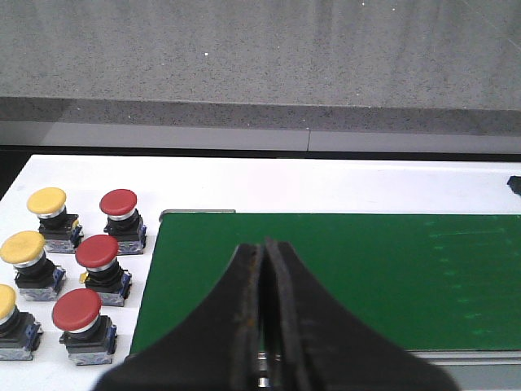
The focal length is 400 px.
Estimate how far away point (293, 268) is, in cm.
9.4
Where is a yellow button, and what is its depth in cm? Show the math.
Location: (47, 199)
Opposite edges: (28, 200), (65, 200)
Span in pixels = 65 - 28 = 37 px
Physical span ≈ 3.7 cm
Depth = focal length · physical span / span in pixels = 400 · 3.7 / 37 = 40.0 cm
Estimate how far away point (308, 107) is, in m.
0.55
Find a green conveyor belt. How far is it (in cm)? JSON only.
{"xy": [433, 280], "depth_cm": 36.7}
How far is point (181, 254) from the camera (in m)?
0.39
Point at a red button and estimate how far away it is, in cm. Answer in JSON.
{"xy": [76, 309], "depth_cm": 33.5}
